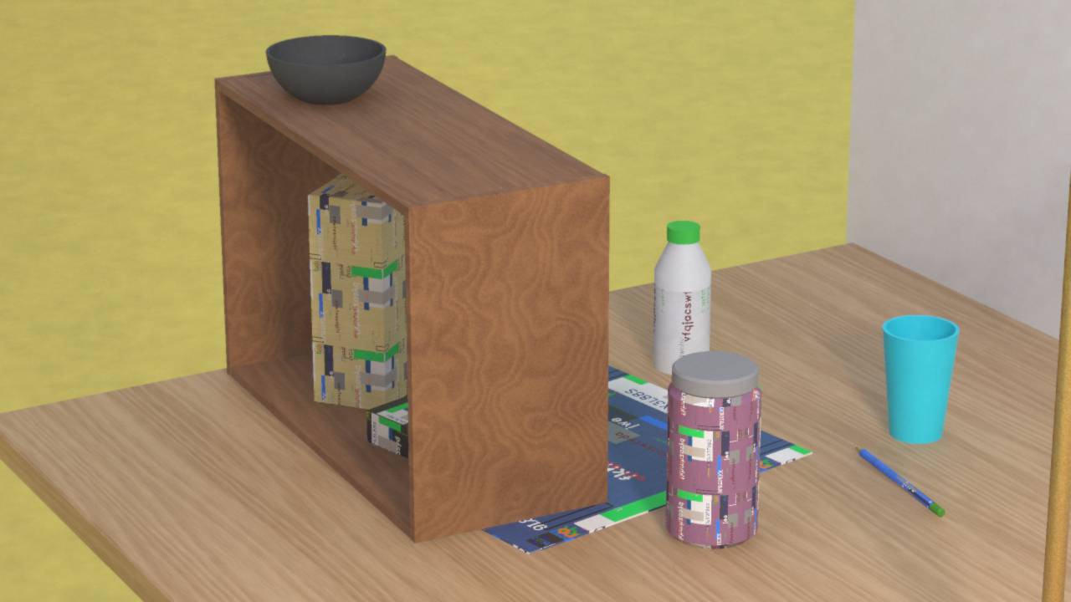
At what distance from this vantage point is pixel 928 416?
2.38 metres

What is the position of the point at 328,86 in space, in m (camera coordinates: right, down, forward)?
(-0.173, -0.180, 2.343)

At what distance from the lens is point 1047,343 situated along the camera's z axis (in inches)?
103.16

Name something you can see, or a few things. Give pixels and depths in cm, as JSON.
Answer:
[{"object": "bottle", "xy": [681, 297], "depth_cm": 251.9}, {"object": "pen", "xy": [901, 482], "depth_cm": 230.2}]

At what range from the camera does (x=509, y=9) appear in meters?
6.56

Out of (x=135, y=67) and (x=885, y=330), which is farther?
(x=135, y=67)

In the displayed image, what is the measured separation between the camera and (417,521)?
7.211 feet

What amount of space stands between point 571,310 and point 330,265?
0.958 feet

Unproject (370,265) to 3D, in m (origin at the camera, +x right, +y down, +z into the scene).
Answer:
(-0.141, -0.030, 2.393)

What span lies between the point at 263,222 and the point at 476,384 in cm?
40.3

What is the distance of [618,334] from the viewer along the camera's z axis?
104.06 inches

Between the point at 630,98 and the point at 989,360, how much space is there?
3.31 meters

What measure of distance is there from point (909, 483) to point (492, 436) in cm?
35.6

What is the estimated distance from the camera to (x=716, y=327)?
8.732 feet

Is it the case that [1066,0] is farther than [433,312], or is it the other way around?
[1066,0]

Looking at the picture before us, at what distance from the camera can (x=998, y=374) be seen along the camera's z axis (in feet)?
8.35

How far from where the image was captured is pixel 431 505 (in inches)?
86.59
